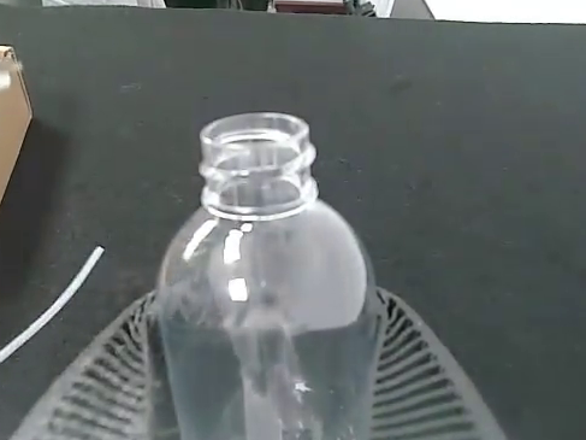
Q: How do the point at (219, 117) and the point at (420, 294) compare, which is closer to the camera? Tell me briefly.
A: The point at (420, 294).
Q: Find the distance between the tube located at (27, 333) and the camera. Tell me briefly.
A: Approximately 25 centimeters.
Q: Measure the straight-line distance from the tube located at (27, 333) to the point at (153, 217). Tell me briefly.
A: ~8 centimeters
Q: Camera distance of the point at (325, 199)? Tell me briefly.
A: Depth: 31 centimeters.
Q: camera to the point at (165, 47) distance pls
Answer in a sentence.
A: It's about 40 centimeters away.
